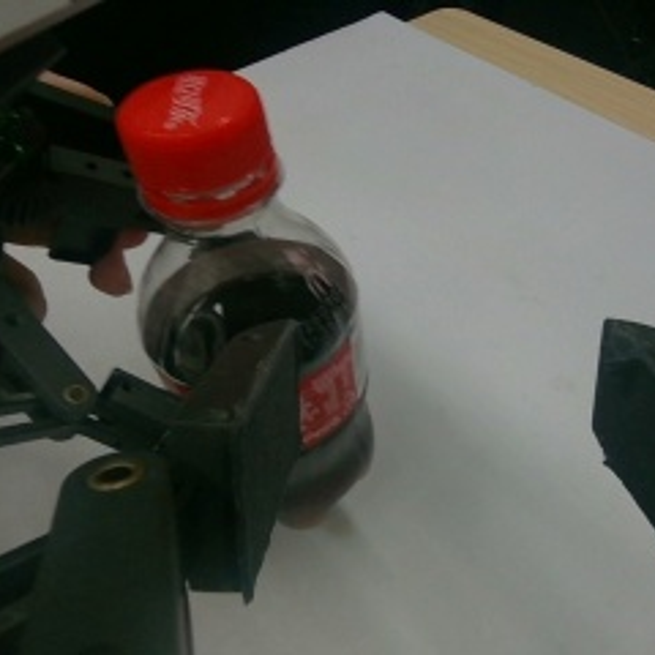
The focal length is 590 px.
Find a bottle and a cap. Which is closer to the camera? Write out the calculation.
Bottle: pixel (249, 266), depth ≈ 14.1 cm
Cap: pixel (189, 118), depth ≈ 11.5 cm
Compare the depths: 11.5 < 14.1
Answer: cap
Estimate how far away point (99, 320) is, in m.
0.337
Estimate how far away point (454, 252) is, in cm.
36.3
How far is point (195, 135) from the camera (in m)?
0.112
